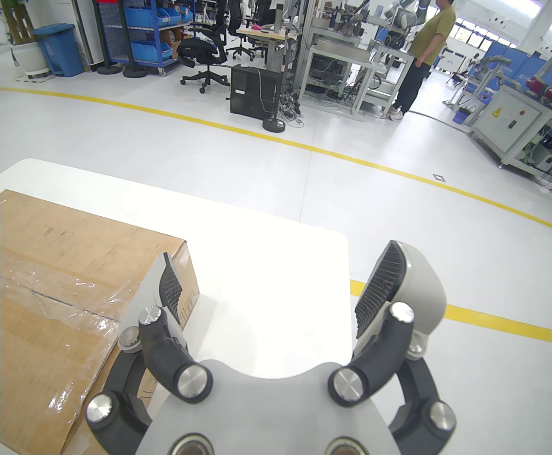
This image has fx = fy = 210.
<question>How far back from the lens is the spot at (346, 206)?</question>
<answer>1576 millimeters</answer>
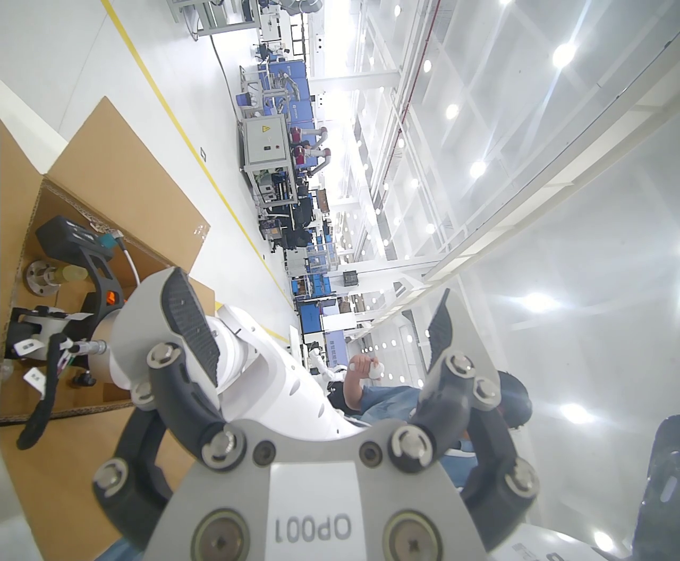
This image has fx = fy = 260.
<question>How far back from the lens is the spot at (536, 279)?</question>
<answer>2881 millimeters</answer>
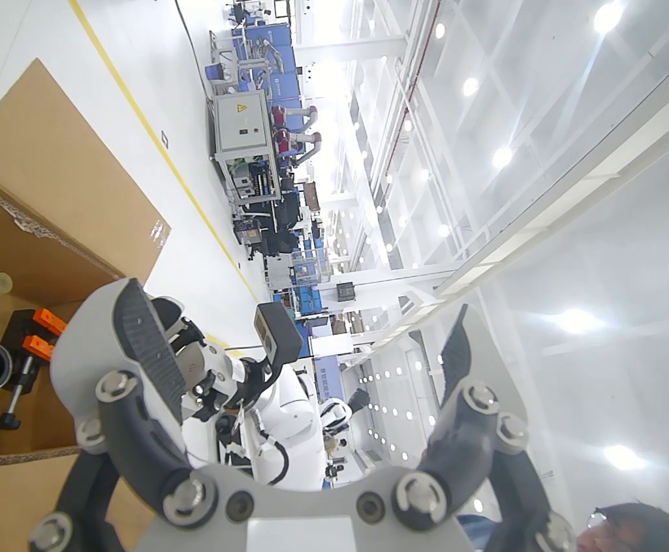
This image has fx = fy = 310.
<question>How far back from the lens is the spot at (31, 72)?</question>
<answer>265 millimeters</answer>
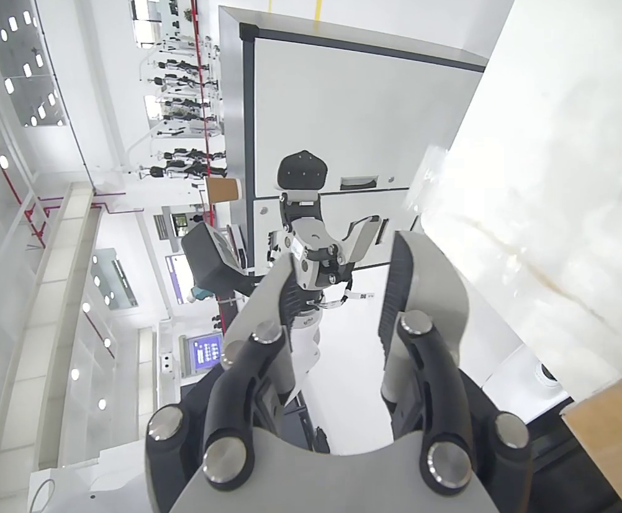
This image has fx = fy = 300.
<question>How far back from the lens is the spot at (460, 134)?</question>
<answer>460 millimeters</answer>
